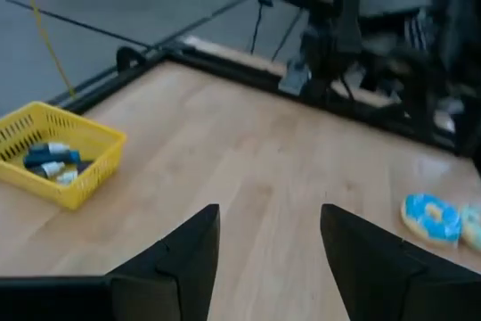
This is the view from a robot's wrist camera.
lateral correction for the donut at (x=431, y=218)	right
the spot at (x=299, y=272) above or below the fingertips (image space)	below
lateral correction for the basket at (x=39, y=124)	left
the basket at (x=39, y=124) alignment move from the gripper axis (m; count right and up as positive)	[-0.303, -0.031]
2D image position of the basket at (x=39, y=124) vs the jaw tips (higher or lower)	higher
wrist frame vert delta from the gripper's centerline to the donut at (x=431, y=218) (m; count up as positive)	-0.159
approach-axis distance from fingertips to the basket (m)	0.307
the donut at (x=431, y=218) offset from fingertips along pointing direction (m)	0.265
